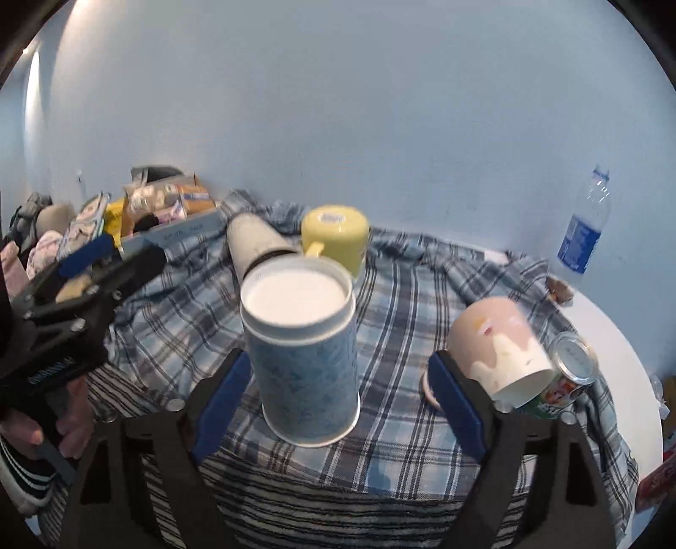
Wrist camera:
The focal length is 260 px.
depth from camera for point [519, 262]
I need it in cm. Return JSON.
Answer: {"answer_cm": 36.5}
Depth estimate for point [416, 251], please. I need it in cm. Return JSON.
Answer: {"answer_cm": 39.7}
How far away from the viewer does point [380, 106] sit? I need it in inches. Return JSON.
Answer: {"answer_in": 14.4}
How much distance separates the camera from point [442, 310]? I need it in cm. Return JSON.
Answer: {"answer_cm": 31.8}
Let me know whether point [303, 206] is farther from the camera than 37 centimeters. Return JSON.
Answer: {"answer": true}
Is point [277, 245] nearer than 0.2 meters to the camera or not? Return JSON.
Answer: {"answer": false}
